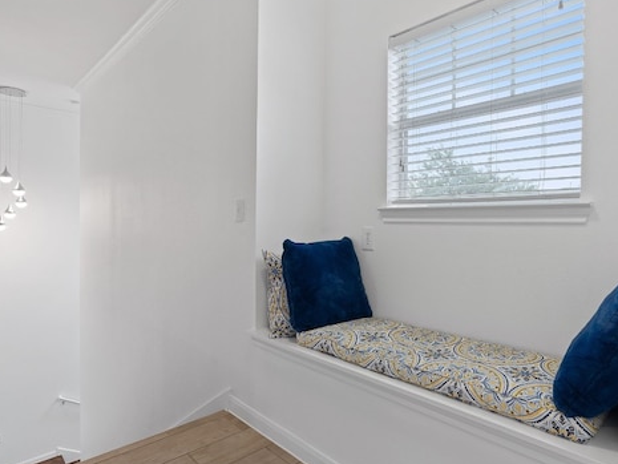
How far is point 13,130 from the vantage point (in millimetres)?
5401

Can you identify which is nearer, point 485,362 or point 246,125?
point 485,362

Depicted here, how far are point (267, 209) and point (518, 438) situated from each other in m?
1.56

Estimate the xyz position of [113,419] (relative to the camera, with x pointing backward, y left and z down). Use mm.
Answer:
(-3681, 1670, 1623)

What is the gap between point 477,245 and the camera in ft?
5.77

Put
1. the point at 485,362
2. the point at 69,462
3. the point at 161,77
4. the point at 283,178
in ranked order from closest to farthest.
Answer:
the point at 485,362 → the point at 283,178 → the point at 161,77 → the point at 69,462

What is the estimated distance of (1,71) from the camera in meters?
4.37

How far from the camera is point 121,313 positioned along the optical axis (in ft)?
12.2

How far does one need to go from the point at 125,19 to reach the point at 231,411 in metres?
2.88

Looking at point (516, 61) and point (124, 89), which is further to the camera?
point (124, 89)

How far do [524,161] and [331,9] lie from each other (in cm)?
154

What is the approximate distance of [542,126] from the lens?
1.59 metres

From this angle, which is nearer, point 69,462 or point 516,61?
point 516,61

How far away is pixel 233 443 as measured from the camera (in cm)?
200

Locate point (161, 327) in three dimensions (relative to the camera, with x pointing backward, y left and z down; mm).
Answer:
(-3065, 1052, 695)

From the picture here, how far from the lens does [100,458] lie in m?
1.92

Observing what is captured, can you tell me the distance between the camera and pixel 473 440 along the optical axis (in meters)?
1.23

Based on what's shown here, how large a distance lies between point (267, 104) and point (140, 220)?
1720 mm

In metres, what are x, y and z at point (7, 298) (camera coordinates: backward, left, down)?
(-5.31, 3.62, 0.81)

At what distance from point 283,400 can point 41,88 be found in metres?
4.67

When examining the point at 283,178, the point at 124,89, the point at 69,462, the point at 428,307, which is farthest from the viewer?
the point at 69,462

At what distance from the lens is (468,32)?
184 cm

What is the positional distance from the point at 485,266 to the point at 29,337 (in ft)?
18.9
